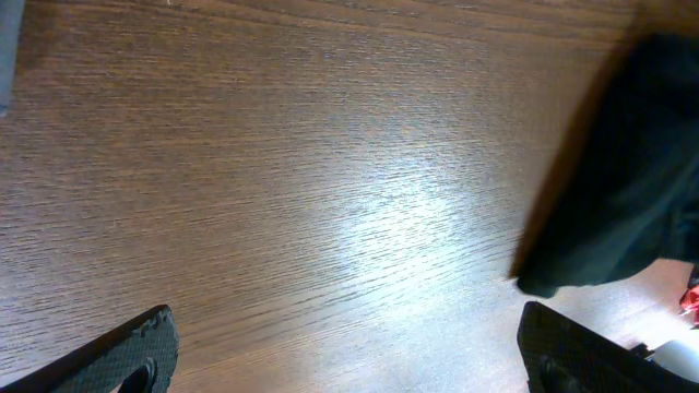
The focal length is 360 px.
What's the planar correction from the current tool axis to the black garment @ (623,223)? It's 8.3 inches right and 2.6 inches down in the gripper's frame.
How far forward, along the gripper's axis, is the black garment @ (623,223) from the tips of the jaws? 6.5 inches more.
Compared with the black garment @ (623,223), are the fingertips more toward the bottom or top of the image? The fingertips are nearer the bottom of the image than the black garment @ (623,223).
